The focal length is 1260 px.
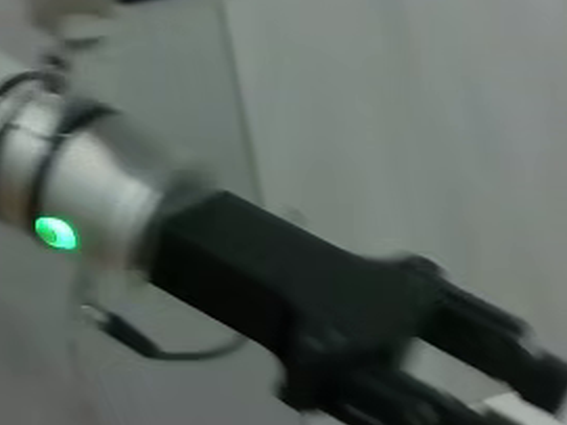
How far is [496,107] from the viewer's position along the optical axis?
4.401 feet

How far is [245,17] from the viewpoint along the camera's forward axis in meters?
2.058

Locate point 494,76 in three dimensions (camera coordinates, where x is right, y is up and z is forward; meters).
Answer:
(0.219, 0.140, 1.330)

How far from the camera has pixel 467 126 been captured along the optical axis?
1409 mm

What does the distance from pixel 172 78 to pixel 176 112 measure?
2.22 inches

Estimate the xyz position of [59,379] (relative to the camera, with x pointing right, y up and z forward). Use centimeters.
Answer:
(-37.7, -28.2, 210.9)

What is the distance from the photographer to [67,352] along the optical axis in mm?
2107

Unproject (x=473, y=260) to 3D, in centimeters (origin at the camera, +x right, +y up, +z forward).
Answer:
(21.8, -5.6, 146.0)

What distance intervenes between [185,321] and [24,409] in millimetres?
310

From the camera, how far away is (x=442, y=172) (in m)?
1.488

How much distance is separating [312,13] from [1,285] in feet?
2.286

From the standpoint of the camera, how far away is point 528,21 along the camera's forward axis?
1.256 meters

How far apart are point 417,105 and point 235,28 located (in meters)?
0.685

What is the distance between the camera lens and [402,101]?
1549mm

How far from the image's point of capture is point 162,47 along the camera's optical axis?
214.3cm

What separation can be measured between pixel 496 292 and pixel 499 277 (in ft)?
0.060

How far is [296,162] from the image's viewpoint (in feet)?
6.496
